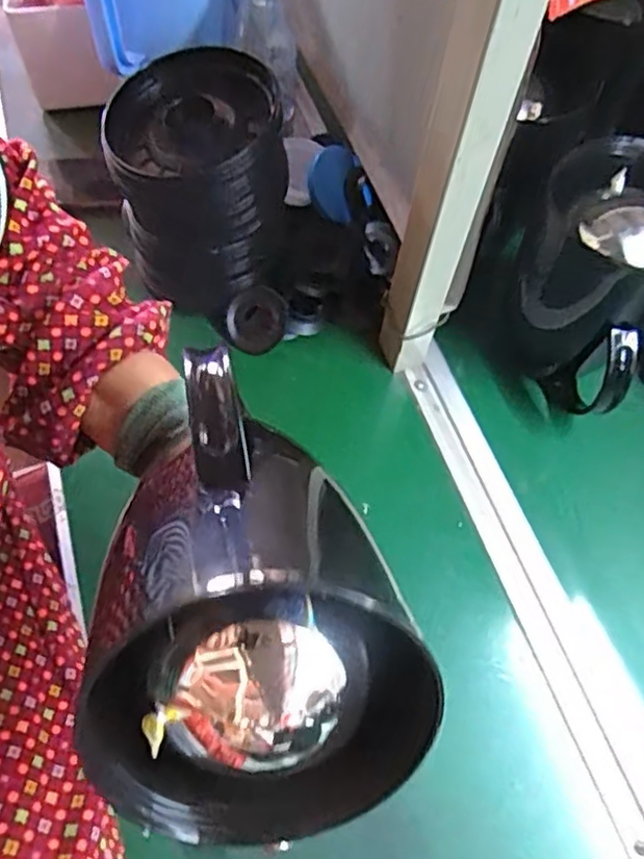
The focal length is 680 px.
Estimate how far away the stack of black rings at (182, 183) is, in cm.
59.5
